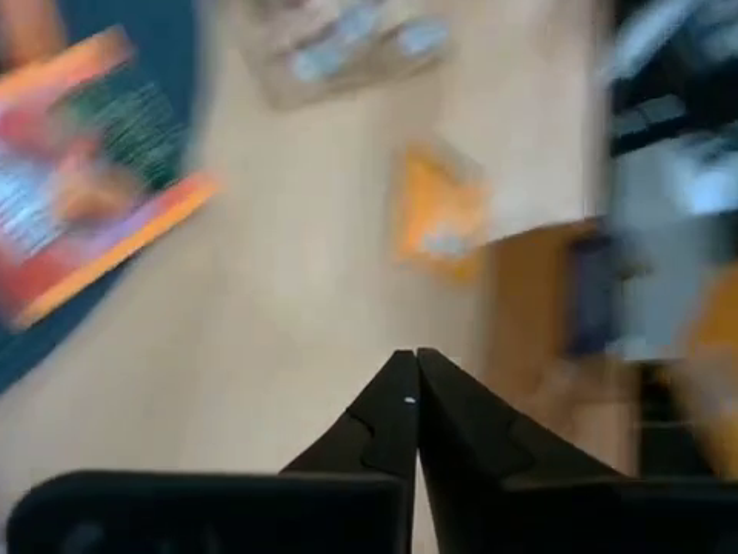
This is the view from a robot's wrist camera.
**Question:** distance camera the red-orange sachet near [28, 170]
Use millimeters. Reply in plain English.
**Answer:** The distance between the lens and the red-orange sachet near [28, 170] is 156 millimeters.

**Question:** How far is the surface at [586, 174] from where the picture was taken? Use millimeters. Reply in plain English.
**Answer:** From the viewpoint of this photo, the surface at [586, 174] is 441 millimeters away.

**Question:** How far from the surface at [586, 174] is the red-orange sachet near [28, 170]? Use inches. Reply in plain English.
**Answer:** The straight-line distance between the red-orange sachet near [28, 170] and the surface at [586, 174] is 16.4 inches.

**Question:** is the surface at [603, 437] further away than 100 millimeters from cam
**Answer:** yes

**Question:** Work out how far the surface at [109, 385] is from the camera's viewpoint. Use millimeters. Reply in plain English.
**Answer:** The surface at [109, 385] lies at roughly 164 millimeters from the camera.

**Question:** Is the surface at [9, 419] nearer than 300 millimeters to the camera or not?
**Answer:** yes

